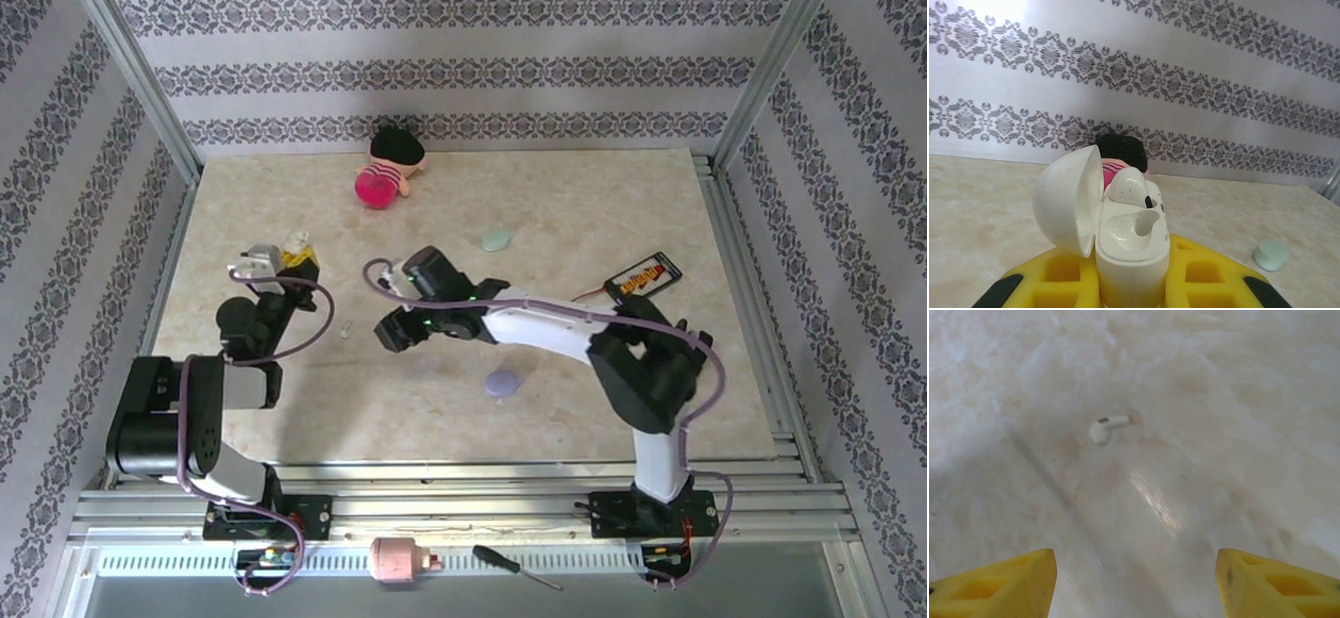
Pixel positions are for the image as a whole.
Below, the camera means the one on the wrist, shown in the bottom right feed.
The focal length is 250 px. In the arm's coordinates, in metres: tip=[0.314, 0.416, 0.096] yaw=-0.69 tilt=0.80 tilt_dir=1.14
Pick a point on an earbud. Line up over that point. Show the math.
Earbud: at (1107, 428)
Where the gripper would land: (1165, 556)
Gap right in the image ~ -0.039 m
Gap up in the image ~ 0.092 m
Image right, in the arm's axes = (cos(yaw), sin(yaw)) = (cos(-0.69), sin(-0.69)) = (0.771, -0.637)
Image up, in the arm's axes = (-sin(yaw), cos(yaw)) = (0.637, 0.771)
Move = gap right * image right + gap up * image up = -0.039 * (0.771, -0.637) + 0.092 * (0.637, 0.771) = (0.029, 0.096) m
Goal = tip + move = (0.314, 0.416) + (0.029, 0.096) = (0.343, 0.512) m
Length of the move = sqrt(0.029**2 + 0.096**2) = 0.100 m
Lined up before moving (within 0.02 m)? 0.100 >= 0.02, so no
